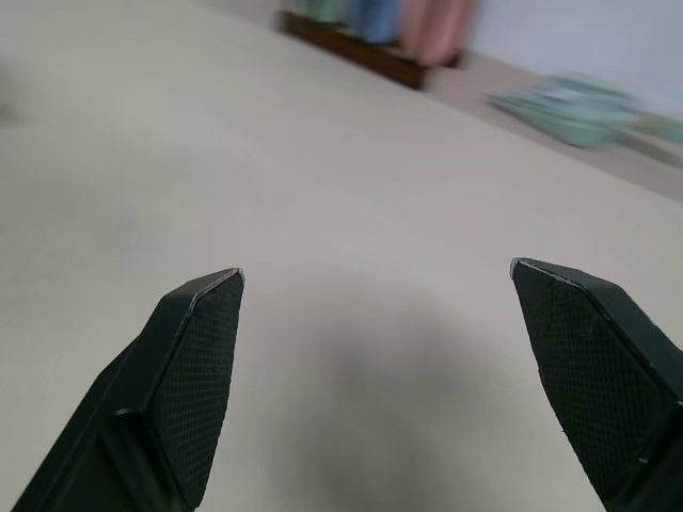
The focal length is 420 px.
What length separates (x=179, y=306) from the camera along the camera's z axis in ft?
0.238

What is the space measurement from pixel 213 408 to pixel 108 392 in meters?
0.024

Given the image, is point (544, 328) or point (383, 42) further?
point (383, 42)

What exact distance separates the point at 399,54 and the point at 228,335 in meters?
0.445

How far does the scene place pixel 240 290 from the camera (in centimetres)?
10.2

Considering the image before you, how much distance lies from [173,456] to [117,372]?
0.050 ft

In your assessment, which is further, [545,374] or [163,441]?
[545,374]

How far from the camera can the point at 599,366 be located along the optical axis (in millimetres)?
69

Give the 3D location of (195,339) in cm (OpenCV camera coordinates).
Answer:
(-2.4, 1.4, 7.1)

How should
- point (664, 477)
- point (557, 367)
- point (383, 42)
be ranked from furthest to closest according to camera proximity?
point (383, 42) → point (557, 367) → point (664, 477)

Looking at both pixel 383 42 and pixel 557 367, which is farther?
pixel 383 42

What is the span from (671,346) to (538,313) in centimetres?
2.8

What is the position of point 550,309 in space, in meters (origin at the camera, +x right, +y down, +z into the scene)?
(0.044, 0.011, 0.085)

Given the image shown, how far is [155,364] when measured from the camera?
62 millimetres

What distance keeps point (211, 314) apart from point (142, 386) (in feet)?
0.074

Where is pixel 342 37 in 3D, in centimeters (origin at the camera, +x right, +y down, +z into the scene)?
(0.7, -24.7, 47.3)

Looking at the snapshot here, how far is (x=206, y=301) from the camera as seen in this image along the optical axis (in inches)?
3.06

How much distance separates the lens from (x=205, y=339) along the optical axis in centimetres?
7.6

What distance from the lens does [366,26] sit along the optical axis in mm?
450

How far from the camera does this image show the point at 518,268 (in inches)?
3.92

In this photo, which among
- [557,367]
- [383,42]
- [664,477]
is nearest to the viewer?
[664,477]

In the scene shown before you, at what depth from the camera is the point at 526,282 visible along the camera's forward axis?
0.096 metres
